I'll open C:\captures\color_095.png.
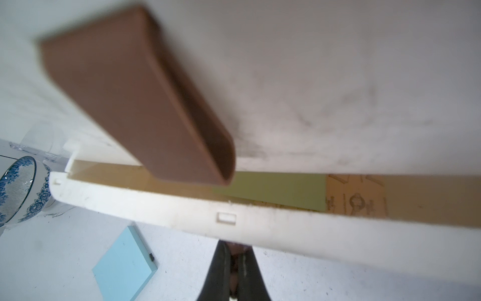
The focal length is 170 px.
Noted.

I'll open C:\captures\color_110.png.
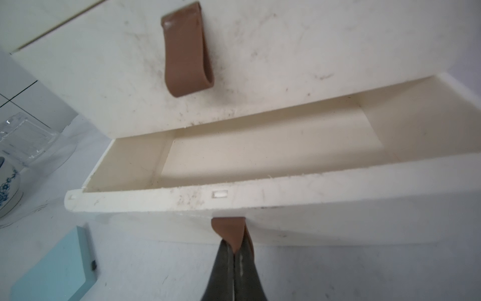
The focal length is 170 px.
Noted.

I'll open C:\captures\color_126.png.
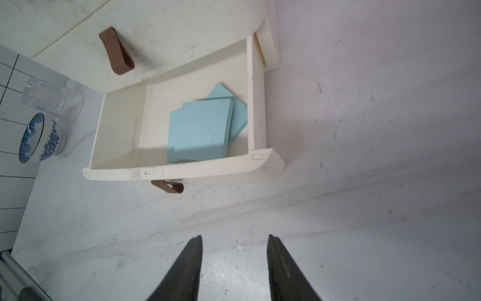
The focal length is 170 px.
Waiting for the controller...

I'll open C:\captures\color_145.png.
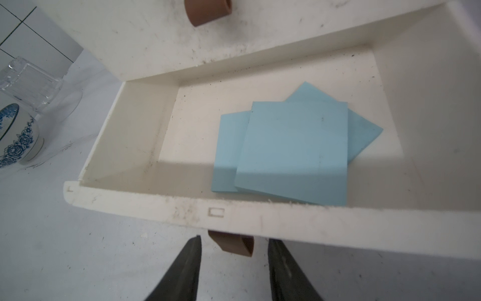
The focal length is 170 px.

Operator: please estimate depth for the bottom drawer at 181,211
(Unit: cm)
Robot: 9.0
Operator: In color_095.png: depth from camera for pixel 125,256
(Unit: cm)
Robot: 24.1
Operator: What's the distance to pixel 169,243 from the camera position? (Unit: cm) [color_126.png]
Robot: 24.2
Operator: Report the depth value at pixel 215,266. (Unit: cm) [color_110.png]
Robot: 7.1
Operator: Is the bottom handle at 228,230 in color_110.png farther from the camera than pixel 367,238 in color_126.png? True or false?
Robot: false
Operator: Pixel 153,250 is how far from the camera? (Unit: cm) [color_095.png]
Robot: 23.8
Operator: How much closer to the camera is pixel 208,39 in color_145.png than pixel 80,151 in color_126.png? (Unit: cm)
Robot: 29.2
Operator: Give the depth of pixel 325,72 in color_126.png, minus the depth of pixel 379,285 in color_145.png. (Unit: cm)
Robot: 9.3
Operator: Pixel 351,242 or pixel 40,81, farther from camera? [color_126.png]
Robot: pixel 40,81
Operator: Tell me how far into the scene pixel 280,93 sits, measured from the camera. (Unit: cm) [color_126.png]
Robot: 22.0
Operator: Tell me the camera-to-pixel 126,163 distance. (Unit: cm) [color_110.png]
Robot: 17.4
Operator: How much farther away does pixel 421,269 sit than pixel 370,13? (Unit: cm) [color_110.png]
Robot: 3.2
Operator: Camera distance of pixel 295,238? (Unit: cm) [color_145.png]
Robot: 7.0
